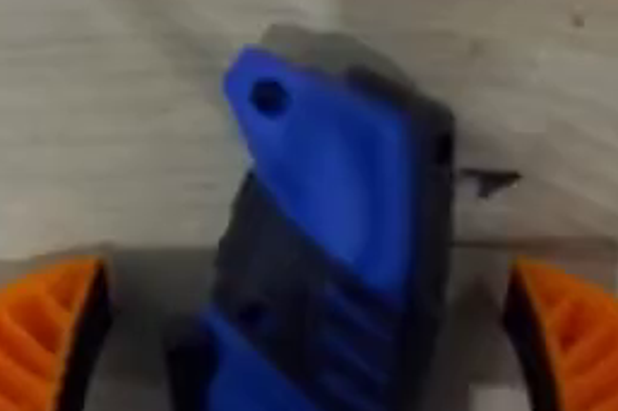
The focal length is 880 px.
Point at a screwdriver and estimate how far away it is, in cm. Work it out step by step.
Pixel: (313, 332)
Edge pixels: (196, 316), (430, 359)
Apparent size = √((430 - 196)² + (359 - 316)²) = 238 px
Physical size ≈ 4.7 cm
Depth = focal length × physical size / apparent size = 880 × 4.7 / 238 = 17.4 cm
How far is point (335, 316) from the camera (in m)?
0.165
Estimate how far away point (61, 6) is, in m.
0.182
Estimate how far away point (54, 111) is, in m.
0.189
